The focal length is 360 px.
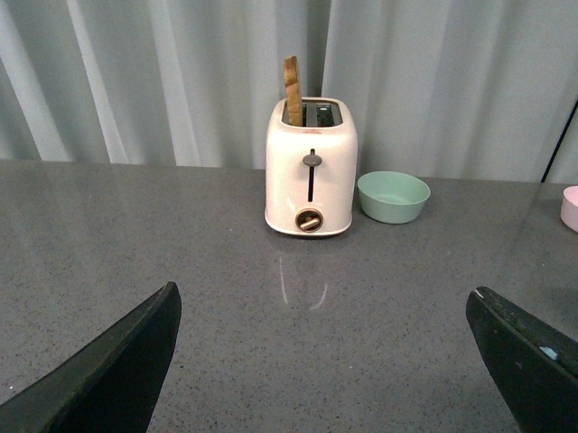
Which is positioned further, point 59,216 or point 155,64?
point 155,64

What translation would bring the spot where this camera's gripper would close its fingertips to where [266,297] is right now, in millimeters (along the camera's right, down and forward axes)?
(-36, 73, 347)

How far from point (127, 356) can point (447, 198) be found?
699mm

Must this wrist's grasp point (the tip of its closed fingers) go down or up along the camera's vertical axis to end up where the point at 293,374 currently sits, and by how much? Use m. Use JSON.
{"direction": "down", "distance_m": 0.130}

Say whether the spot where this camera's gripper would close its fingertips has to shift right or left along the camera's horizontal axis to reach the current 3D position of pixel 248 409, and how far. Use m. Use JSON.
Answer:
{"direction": "left", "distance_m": 0.045}

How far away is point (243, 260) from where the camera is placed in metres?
0.511

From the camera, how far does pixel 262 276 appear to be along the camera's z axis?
48.2 centimetres

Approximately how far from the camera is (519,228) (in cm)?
59.4

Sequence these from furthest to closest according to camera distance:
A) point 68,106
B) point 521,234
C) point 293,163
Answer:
point 68,106
point 521,234
point 293,163

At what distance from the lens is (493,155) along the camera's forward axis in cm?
73.4

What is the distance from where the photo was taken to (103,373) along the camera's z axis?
66 millimetres

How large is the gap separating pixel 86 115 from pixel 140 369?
2.689 feet

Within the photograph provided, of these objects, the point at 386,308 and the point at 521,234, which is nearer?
the point at 386,308

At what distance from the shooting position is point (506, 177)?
755 millimetres

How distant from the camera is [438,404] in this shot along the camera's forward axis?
32.9cm

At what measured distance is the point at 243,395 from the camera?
334 mm

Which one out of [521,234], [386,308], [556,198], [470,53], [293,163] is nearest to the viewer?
[386,308]

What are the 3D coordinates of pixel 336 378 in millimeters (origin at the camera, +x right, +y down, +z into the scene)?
(47, 154, 351)

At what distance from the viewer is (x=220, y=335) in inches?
15.57

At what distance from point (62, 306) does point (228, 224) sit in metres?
0.259

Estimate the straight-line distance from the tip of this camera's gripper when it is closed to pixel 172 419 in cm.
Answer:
28.5

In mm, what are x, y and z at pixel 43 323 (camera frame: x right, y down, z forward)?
(-279, 117, 407)

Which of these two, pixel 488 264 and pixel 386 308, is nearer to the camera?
pixel 386 308

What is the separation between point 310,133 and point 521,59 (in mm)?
445

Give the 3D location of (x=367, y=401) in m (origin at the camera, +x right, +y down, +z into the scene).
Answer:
(0.072, 0.167, 0.330)

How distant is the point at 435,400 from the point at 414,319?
102mm

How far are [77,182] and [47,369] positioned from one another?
18.74 inches
